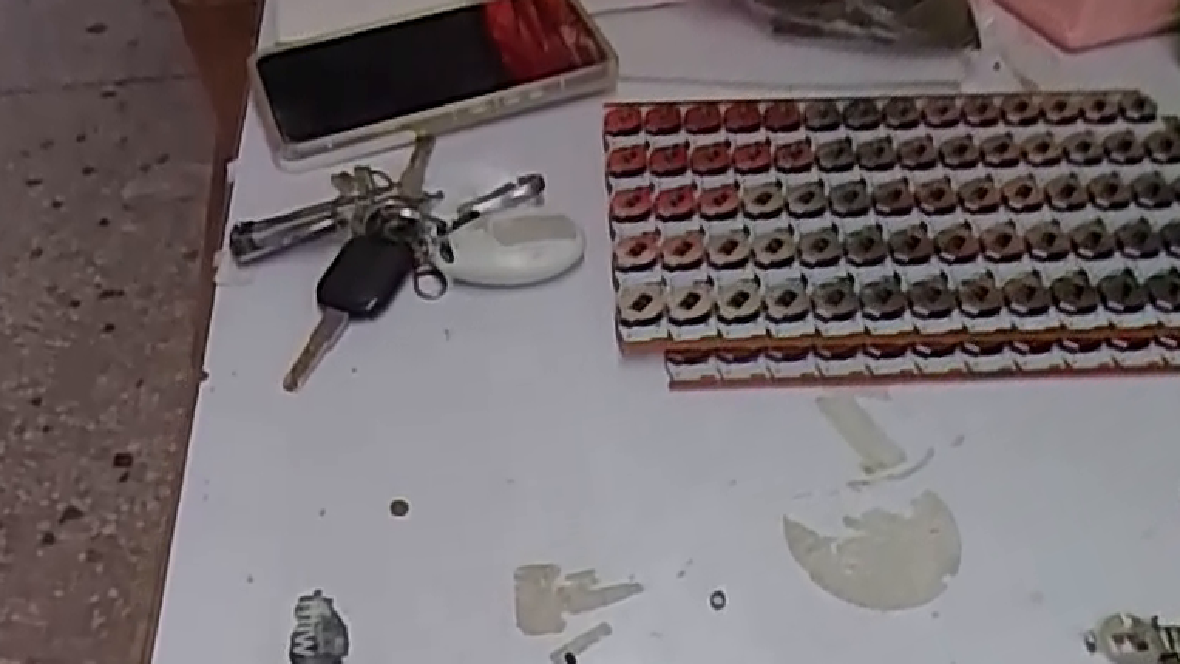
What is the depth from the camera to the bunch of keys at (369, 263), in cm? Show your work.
Opposite edges: (293, 363), (542, 199)
Actual size across the line of sight ≈ 12.1 cm
Size in pixels = √((542 - 293)² + (363 - 199)²) = 298 px
Focal length ≈ 1030 px
Distance = focal length × actual size / size in pixels = 1030 × 12.1 / 298 = 41.8 cm
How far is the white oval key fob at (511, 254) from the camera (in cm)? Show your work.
Opposite edges: (439, 256), (585, 243)
Actual size across the line of sight ≈ 5.8 cm
Size in pixels = √((585 - 439)² + (256 - 243)²) = 147 px
Distance = focal length × actual size / size in pixels = 1030 × 5.8 / 147 = 40.6 cm
